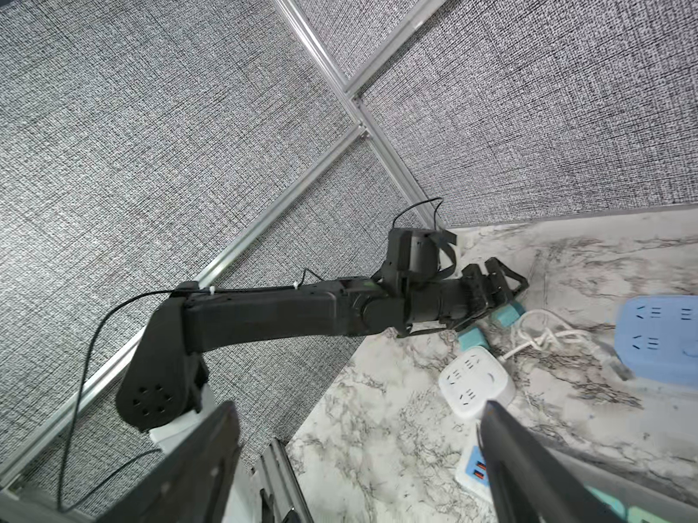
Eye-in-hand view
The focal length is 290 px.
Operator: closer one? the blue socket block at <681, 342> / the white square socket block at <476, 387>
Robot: blue socket block
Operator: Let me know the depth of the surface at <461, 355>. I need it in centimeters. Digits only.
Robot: 50.9
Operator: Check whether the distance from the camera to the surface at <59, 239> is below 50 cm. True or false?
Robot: false
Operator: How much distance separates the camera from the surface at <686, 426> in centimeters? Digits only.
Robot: 28.8
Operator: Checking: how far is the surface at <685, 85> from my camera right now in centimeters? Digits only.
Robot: 35.0
